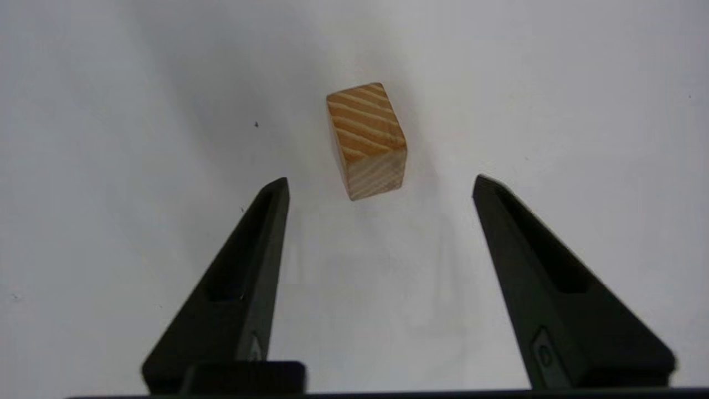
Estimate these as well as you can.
sensor-to-small tan wooden block near x=366, y=141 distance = 13.4 cm.
the point at x=616, y=46 depth value = 16.9 cm.
range to the point at x=582, y=82 = 17.1 cm.
